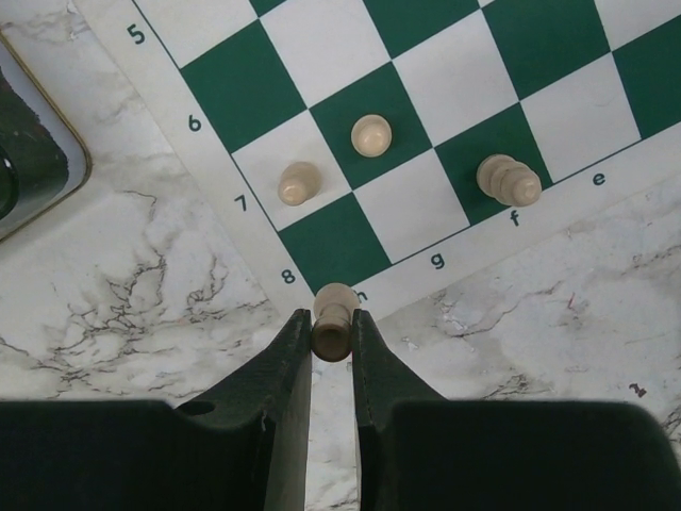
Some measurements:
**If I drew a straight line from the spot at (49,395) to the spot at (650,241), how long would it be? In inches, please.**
11.5 in

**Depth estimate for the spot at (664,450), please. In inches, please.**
1.2 in

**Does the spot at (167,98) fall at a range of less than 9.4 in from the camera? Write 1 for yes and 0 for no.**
1

